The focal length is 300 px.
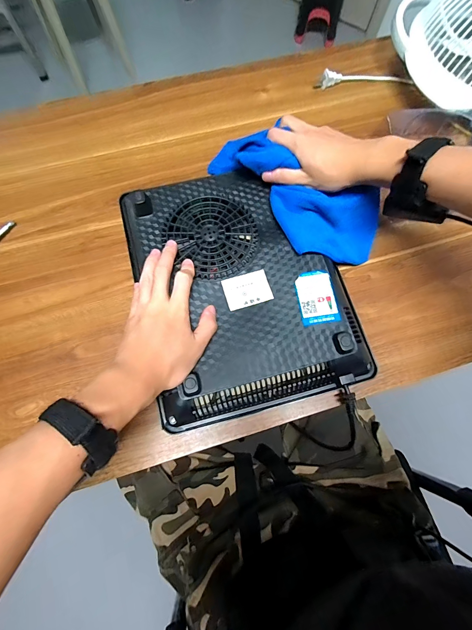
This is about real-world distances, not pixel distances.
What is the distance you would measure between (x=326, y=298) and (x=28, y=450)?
318mm

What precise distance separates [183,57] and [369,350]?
8.150 ft

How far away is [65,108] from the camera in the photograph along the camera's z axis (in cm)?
51.4

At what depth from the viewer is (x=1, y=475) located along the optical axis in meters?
0.192

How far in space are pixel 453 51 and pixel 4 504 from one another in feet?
2.468

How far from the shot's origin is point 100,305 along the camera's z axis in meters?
0.409

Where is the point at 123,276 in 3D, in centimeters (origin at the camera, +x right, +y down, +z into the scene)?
(-15.9, -5.4, 42.2)

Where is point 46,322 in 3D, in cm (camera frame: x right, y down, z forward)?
(-25.2, 0.9, 39.9)

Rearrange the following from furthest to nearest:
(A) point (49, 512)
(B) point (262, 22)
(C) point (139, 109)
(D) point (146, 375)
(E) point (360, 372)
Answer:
(B) point (262, 22), (C) point (139, 109), (E) point (360, 372), (D) point (146, 375), (A) point (49, 512)

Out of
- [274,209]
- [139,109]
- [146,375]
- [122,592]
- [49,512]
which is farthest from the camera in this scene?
[139,109]

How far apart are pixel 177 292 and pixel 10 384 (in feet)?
0.823

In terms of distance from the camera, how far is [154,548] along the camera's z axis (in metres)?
0.519

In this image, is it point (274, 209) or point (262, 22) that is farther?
point (262, 22)

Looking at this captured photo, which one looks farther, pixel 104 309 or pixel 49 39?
pixel 49 39

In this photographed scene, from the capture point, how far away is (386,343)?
40.2 cm

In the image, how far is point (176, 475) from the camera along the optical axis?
519 millimetres

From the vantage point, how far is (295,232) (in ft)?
1.244

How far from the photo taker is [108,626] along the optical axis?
41.3 centimetres

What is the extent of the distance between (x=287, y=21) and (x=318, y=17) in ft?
1.394

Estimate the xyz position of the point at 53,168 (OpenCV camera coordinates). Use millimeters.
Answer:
(-291, -234, 479)

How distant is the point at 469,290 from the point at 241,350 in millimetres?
346

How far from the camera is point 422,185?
0.305 m

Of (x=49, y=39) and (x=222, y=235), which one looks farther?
(x=49, y=39)
